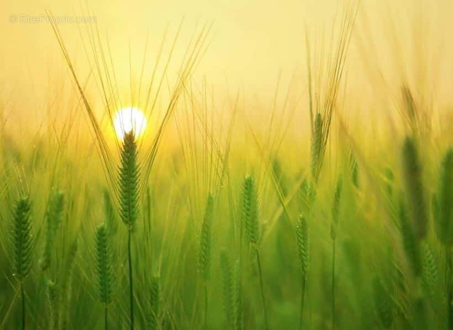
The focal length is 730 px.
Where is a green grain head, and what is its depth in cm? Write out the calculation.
Pixel: (414, 187)
Edge pixels: (407, 136), (421, 239)
Span in the image = √((421 − 407)² + (239 − 136)²) = 104 px
Real span ≈ 7.5 cm
Depth = focal length × real span / span in the image = 730 × 7.5 / 104 = 52.6 cm
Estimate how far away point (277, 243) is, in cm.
76.2
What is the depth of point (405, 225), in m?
0.52
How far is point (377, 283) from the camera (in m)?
0.61
